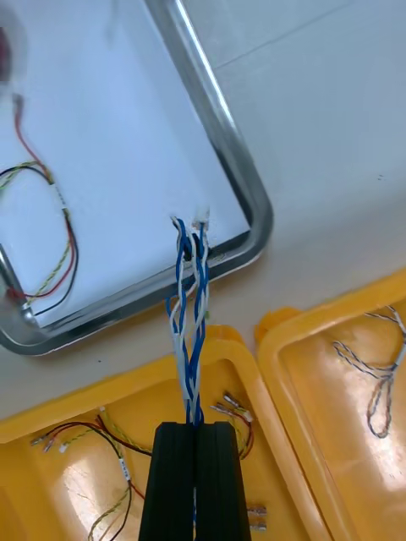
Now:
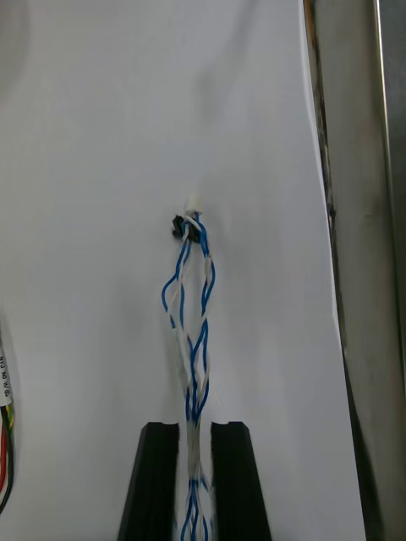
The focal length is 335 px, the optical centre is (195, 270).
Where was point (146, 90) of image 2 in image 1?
[84, 46]
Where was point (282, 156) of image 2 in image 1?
[151, 54]
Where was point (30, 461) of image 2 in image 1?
[83, 238]
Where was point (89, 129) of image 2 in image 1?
[65, 71]
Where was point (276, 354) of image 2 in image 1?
[178, 146]
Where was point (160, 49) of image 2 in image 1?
[84, 25]
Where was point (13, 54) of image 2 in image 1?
[24, 50]
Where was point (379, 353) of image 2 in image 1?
[214, 120]
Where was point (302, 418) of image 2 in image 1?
[201, 174]
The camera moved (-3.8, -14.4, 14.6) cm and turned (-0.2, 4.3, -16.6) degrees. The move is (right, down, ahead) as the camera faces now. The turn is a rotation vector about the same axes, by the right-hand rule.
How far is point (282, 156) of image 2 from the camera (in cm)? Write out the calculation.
Match in image 1: (151, 54)
Lens distortion: small
With the camera's turn undone = (151, 54) rotated by (0.2, -4.3, 16.6) degrees = (190, 44)
Disparity in y = 44 - 156 = -112 px
Pixels from centre = 44 - 270 = -226 px
Depth = (focal length × move down - pixels from centre × move ahead) / disparity = (335 × (-14.4) - (-226) × 14.6) / (-112) = (-4824 - (-3299.6)) / (-112) = -1524.4 / (-112) = 13.6 cm
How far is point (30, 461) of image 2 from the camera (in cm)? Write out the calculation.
Match in image 1: (83, 238)
Lens distortion: too large to triangulate
Depth ≈ 14.4 cm
